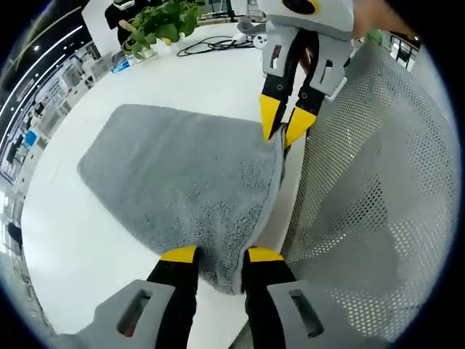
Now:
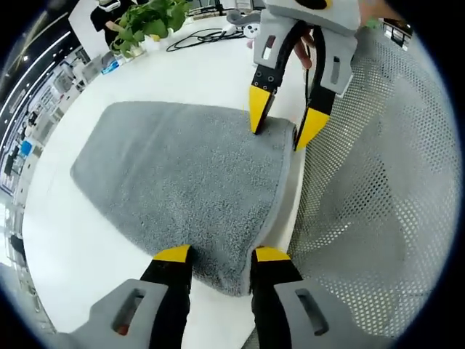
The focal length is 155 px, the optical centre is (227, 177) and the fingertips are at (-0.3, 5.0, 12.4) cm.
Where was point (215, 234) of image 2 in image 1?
[214, 232]
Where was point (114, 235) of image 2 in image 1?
[118, 231]
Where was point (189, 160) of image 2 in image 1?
[195, 165]
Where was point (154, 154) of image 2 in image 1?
[162, 157]
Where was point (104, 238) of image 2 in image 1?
[108, 232]
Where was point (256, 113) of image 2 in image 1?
[267, 121]
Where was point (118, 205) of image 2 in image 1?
[124, 202]
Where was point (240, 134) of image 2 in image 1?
[244, 145]
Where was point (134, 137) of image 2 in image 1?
[142, 140]
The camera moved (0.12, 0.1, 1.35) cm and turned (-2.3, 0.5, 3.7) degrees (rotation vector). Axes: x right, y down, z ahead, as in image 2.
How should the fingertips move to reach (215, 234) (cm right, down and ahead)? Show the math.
In image 1: (214, 232)
Lens distortion: small
Without the rotation = (214, 232) rotated by (2.3, -0.5, -3.7) degrees = (216, 226)
Shift in y = 226 − 234 = -8 px, too small to triangulate
Depth ≈ 11.2 cm
Right of the camera ≈ -1.0 cm
Down from the camera ≈ 4.3 cm
Offset = (right, down, depth) − fingertips = (-1.0, 4.3, 11.2) − (-0.3, 5.0, 12.4) = (-0.7, -0.7, -1.2) cm
Would closing now pinch that exact spot? yes
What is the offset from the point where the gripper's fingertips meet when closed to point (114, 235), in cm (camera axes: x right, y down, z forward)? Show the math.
In image 1: (118, 231)
Lens distortion: too large to triangulate
Depth ≈ 13.9 cm
Right of the camera ≈ -13.7 cm
Down from the camera ≈ 7.1 cm
Offset = (right, down, depth) − fingertips = (-13.7, 7.1, 13.9) − (-0.3, 5.0, 12.4) = (-13.4, 2.1, 1.5) cm
Would closing now pinch that exact spot? no
